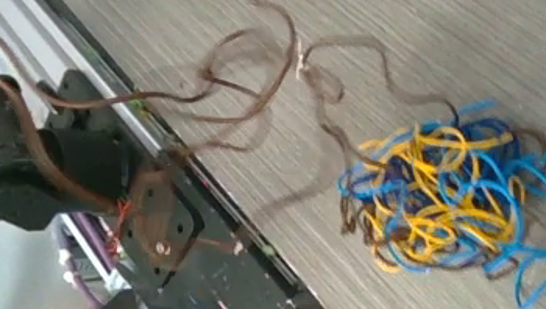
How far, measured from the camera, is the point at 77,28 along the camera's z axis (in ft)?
1.95

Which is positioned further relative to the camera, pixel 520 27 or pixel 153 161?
pixel 153 161

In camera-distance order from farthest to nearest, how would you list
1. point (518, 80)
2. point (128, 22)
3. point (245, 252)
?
point (128, 22) > point (245, 252) > point (518, 80)

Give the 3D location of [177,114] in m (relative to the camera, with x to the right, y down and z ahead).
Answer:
(-0.069, -0.028, 0.486)

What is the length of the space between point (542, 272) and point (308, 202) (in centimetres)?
14.0

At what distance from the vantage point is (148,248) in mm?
489

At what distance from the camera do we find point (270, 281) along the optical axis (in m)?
0.42

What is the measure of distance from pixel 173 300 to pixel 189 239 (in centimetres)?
5.0

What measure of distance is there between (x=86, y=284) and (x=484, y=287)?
13.45 inches

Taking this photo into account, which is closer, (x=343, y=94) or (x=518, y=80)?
(x=518, y=80)

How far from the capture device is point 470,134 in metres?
0.34

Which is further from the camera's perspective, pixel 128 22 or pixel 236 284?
pixel 128 22

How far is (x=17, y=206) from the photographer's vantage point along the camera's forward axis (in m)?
0.42

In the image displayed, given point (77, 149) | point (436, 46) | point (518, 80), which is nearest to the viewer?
point (518, 80)

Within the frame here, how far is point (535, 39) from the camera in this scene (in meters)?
0.33

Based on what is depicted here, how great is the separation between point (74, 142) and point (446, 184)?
26.5cm

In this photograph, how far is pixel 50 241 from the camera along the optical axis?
58.9 centimetres

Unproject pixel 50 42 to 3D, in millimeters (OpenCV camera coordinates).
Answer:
(-197, -98, 595)

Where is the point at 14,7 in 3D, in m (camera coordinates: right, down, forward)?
(-0.244, -0.138, 0.637)

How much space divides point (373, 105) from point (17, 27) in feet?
1.30

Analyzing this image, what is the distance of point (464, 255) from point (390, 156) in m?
0.06

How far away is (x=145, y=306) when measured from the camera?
49.9 centimetres

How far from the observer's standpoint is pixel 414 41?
36.6cm
